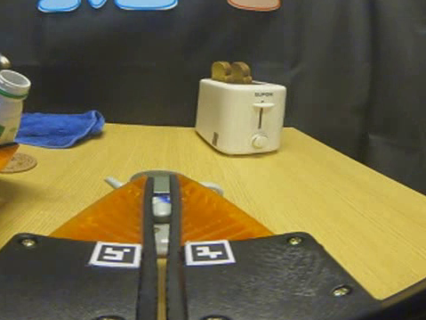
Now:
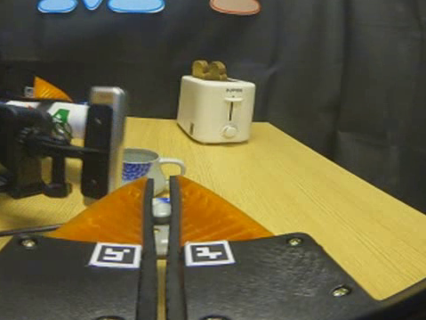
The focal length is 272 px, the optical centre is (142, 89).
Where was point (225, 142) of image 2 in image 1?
[254, 152]
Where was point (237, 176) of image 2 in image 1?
[275, 195]
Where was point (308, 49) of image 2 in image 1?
[332, 47]
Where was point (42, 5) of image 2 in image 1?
[42, 4]
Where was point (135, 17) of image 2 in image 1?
[145, 15]
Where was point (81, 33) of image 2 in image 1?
[86, 33]
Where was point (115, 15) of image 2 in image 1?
[123, 13]
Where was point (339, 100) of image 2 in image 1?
[366, 101]
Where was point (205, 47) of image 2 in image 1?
[222, 47]
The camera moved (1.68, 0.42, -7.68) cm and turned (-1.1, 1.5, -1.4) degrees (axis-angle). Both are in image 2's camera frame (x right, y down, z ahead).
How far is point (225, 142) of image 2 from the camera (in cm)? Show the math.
Match in image 1: (254, 152)
Lens distortion: too large to triangulate
Estimated depth ≈ 55.4 cm
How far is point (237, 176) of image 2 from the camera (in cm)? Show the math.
Match in image 1: (275, 195)
Lens distortion: too large to triangulate
Estimated depth ≈ 38.9 cm
